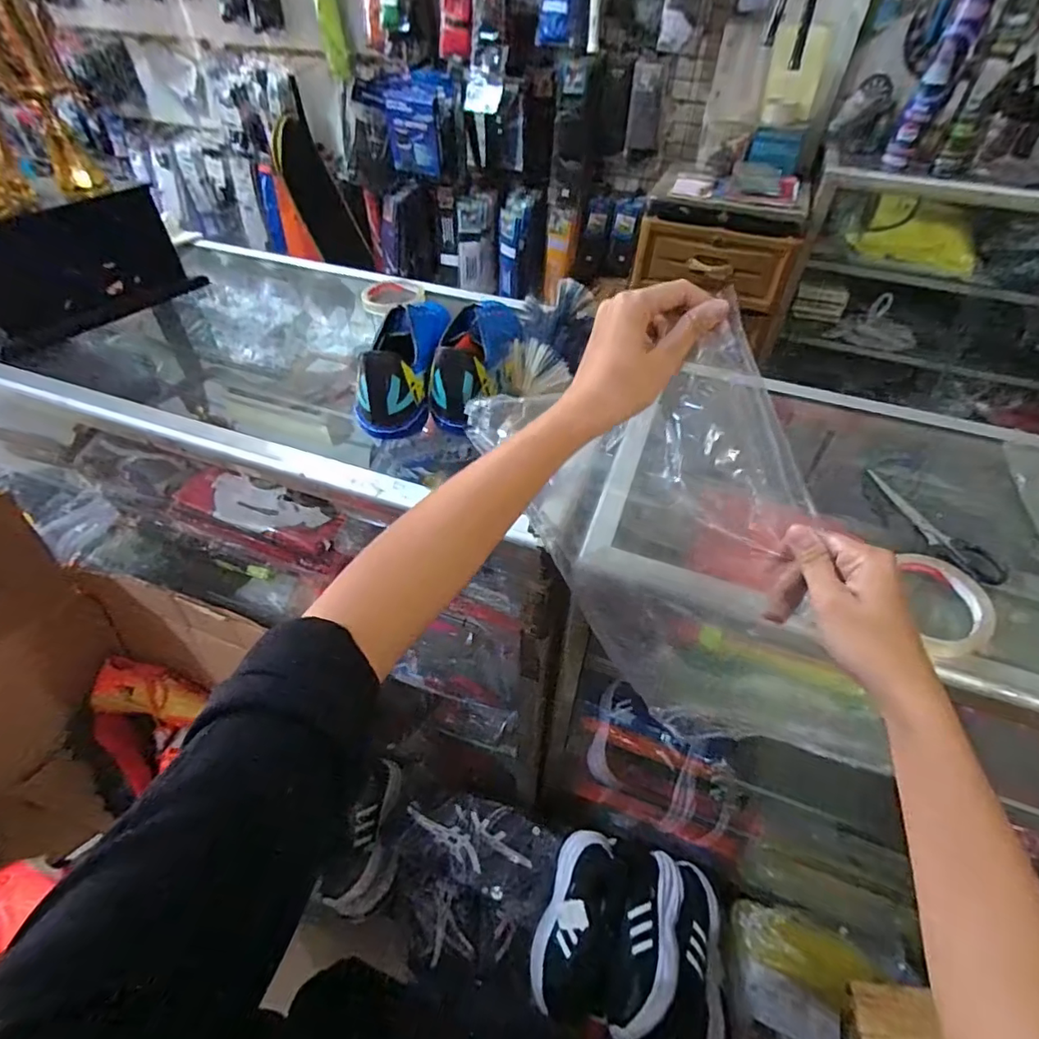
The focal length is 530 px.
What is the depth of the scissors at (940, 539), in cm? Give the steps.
Edges: (864, 475), (1007, 578)
Real size across the view ≈ 17.2 cm
Apparent size = sqrt((1007 - 864)^2 + (578 - 475)^2) = 176 px
Distance from the camera = focal length * real size / apparent size = 530 * 17.2 / 176 = 51.8 cm
